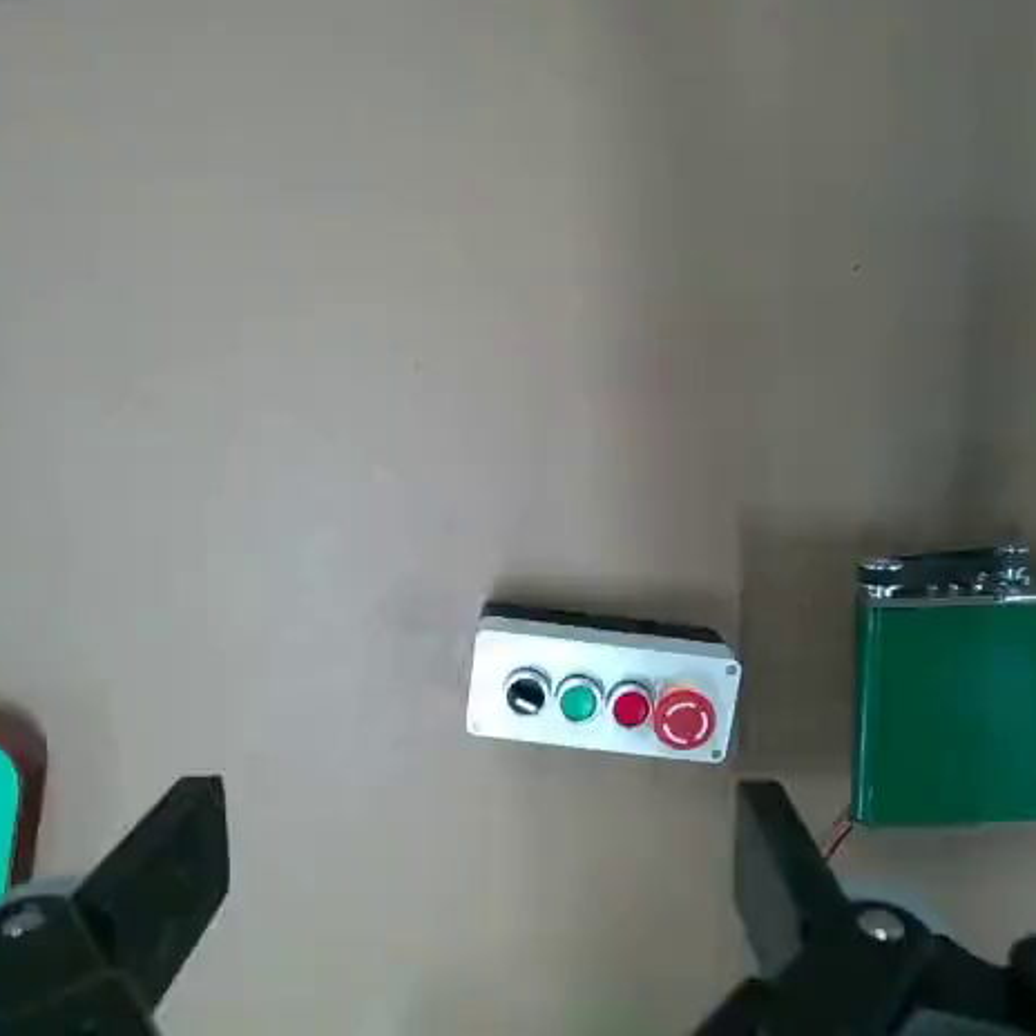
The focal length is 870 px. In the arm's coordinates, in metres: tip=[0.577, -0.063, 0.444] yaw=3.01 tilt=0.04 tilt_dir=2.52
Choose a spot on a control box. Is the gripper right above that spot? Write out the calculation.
Control box: pixel (577, 679)
Spot straight below the gripper: (511, 493)
Gap right in the image ≈ 0.041 m
Gap up in the image ≈ -0.110 m
Image right, in the arm's axes = (cos(yaw), sin(yaw)) = (cos(3.01), sin(3.01)) = (-0.991, 0.131)
Image up, in the arm's axes = (-sin(yaw), cos(yaw)) = (-0.131, -0.991)
Move = gap right × image right + gap up × image up = 0.041 × (-0.991, 0.131) + (-0.110) × (-0.131, -0.991) = (-0.026, 0.114) m
Goal = tip + move = (0.577, -0.063) + (-0.026, 0.114) = (0.551, 0.051) m
Distance to move = √((-0.026)² + 0.114²) = 0.117 m
Lined up (within 0.02 m)? 0.117 ≥ 0.02, so no
